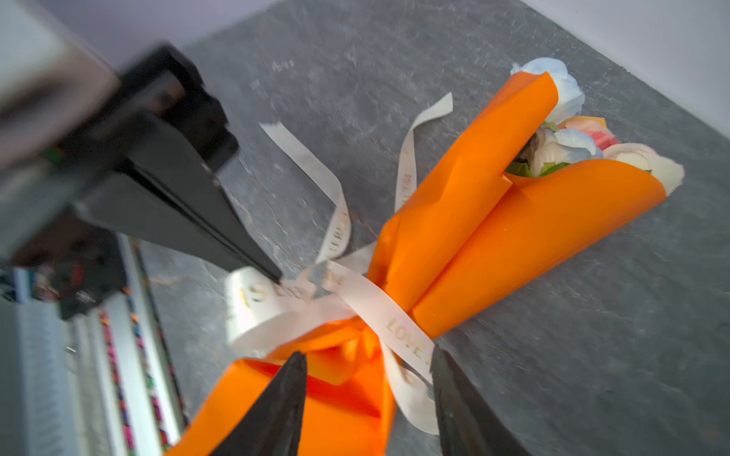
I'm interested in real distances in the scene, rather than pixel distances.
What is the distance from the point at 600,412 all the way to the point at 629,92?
0.400 m

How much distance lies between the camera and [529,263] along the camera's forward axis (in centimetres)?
21.0

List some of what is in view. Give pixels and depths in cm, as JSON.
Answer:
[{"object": "ribbon", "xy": [378, 312], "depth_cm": 20.0}, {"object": "bouquet", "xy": [565, 146], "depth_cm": 24.7}]

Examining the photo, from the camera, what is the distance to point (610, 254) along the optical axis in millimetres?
287

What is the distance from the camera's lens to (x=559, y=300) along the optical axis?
0.272m

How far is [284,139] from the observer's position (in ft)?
1.223

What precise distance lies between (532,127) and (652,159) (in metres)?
0.130

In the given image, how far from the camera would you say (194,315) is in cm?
28.7

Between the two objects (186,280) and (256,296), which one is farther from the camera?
(186,280)

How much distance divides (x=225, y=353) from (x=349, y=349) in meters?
0.154

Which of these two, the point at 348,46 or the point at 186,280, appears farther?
the point at 348,46

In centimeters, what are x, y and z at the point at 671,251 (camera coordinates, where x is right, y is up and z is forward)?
(33.6, -3.4, 28.5)

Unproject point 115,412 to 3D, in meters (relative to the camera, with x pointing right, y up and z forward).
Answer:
(-0.256, -0.182, 0.259)

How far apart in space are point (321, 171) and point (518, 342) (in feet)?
0.966

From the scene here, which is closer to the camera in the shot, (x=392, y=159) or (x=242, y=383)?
(x=242, y=383)

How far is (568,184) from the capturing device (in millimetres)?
223

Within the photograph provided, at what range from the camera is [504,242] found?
0.695 feet

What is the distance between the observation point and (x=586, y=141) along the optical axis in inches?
9.59
